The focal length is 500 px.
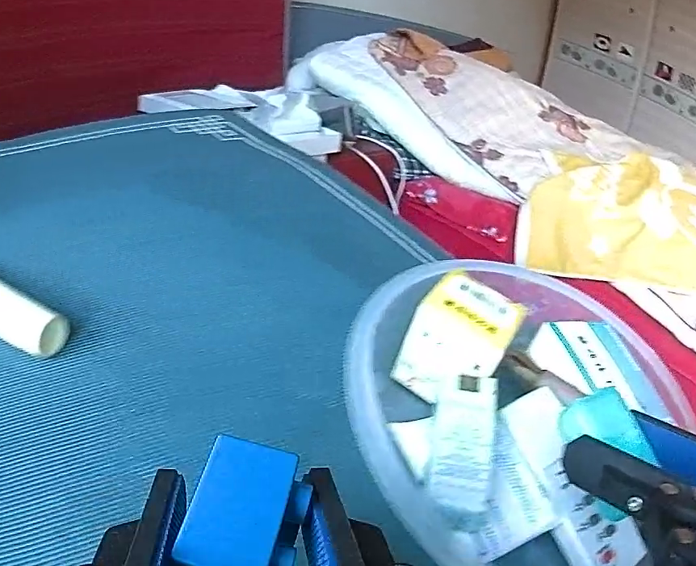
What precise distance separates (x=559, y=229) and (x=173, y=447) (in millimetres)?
1252

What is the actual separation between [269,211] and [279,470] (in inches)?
12.29

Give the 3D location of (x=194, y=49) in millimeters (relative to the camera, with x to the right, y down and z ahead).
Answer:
(-408, -705, 1309)

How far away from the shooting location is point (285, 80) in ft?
5.39

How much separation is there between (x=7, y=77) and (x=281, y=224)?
1021mm

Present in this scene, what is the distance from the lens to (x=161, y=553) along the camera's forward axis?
76 mm

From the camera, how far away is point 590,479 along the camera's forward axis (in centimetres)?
15.5

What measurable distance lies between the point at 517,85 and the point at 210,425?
5.561ft

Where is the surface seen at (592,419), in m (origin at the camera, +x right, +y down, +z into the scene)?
(0.098, 0.048, 0.174)

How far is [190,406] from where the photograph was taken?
0.703ft

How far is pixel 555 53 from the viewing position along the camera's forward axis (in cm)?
356.9

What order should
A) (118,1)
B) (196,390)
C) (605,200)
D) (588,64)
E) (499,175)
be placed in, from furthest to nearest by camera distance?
(588,64)
(499,175)
(605,200)
(118,1)
(196,390)

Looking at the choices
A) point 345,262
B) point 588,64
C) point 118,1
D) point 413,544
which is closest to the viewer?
point 413,544

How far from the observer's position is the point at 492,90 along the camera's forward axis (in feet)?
4.99

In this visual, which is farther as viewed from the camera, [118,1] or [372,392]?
[118,1]

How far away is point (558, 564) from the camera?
18.5cm

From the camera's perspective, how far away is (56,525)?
0.484 ft

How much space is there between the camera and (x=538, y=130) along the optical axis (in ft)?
4.82

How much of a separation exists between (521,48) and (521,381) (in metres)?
3.73

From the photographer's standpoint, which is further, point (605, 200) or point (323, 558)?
point (605, 200)

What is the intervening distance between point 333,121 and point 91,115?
25.09 inches

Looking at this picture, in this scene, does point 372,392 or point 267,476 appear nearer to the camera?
point 267,476

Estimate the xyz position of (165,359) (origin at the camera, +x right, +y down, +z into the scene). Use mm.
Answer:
(-91, 38, 234)
